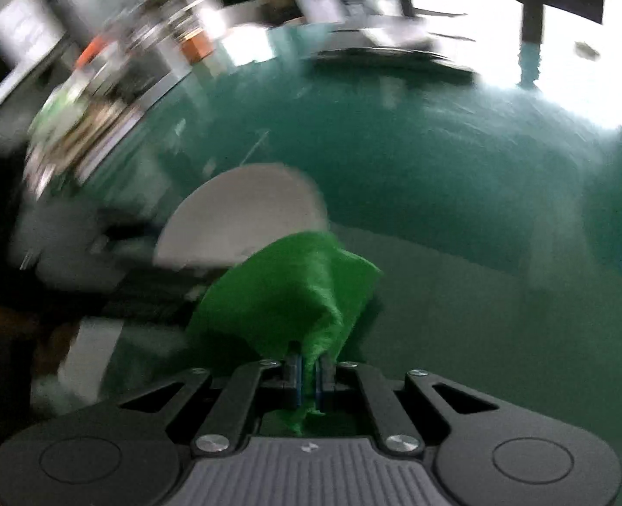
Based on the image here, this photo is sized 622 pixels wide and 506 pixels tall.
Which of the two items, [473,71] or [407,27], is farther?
[407,27]

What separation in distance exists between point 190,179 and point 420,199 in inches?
10.01

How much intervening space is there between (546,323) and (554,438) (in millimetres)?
172

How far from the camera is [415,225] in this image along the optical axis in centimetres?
24.1

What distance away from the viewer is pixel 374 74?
36.0 centimetres

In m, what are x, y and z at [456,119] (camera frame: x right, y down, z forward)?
(0.149, -0.139, 0.286)

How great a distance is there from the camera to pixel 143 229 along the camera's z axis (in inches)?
8.62

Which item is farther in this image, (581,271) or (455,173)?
(455,173)

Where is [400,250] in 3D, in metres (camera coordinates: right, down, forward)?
(0.066, -0.002, 0.234)

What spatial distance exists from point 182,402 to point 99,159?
537 millimetres

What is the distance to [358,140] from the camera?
11.95 inches

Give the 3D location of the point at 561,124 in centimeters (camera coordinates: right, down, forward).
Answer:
(27.0, -14.4, 25.0)

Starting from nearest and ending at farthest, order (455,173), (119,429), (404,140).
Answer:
(119,429) < (455,173) < (404,140)

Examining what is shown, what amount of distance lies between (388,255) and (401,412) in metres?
0.177

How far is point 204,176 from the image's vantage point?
1.131ft

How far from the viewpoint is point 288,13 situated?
5.106 ft

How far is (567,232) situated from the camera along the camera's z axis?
199 mm

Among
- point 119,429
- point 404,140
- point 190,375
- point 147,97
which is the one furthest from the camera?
point 147,97

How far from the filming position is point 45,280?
112 millimetres

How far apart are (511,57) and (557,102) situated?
0.364ft

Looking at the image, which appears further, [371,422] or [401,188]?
[401,188]

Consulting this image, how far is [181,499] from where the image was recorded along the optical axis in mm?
36

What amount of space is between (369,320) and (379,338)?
1.4 centimetres
